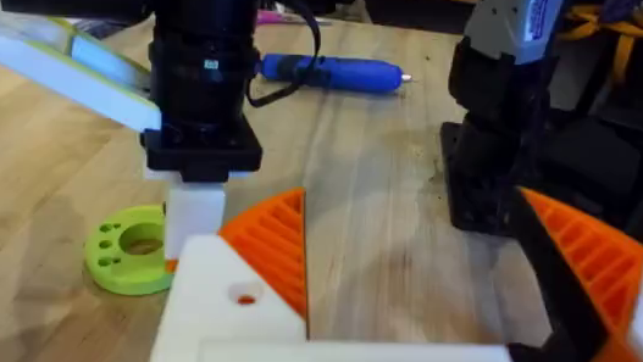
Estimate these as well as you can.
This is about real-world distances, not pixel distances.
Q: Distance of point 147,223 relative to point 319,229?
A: 6.0 inches
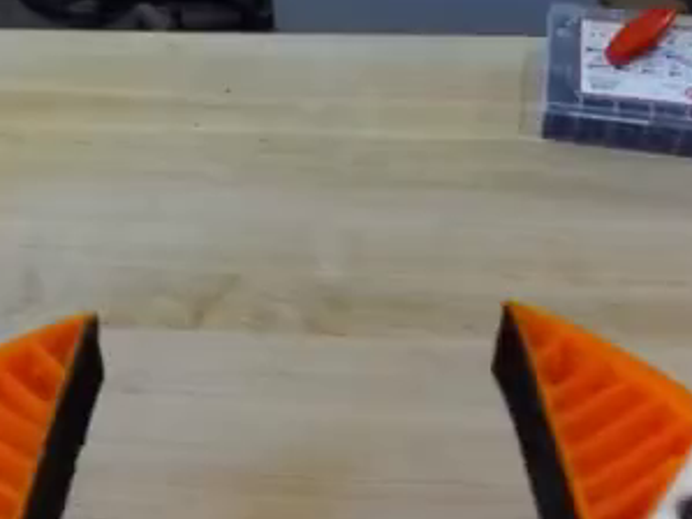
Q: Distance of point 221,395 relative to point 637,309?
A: 10.1 inches
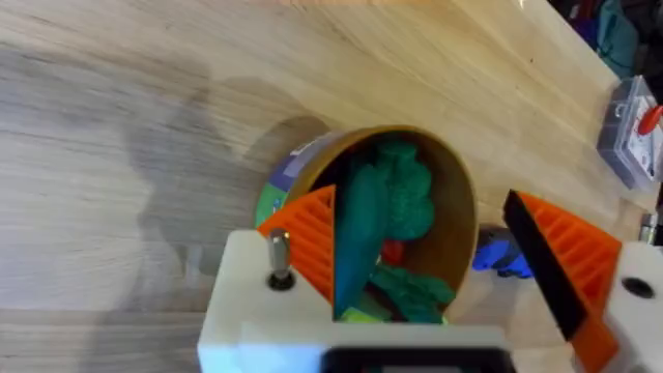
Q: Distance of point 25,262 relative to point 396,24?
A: 12.7 inches
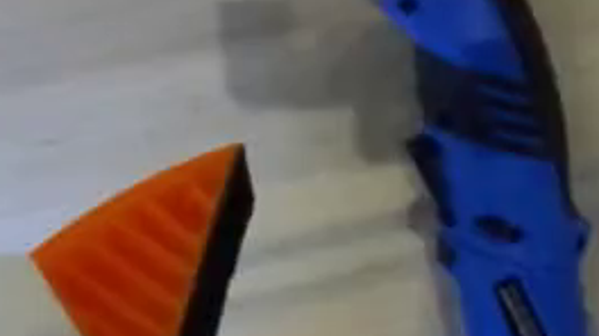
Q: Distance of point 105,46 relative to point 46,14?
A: 0.8 inches
